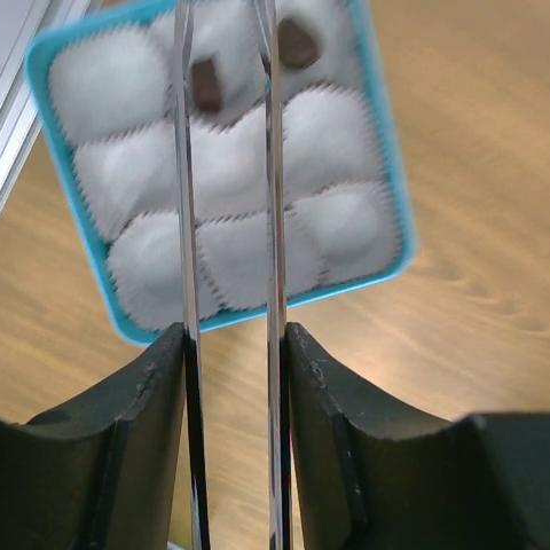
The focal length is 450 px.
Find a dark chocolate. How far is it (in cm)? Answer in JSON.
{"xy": [297, 45], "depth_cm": 27.2}
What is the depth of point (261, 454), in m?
0.347
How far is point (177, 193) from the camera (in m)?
0.284
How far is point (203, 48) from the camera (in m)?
0.262
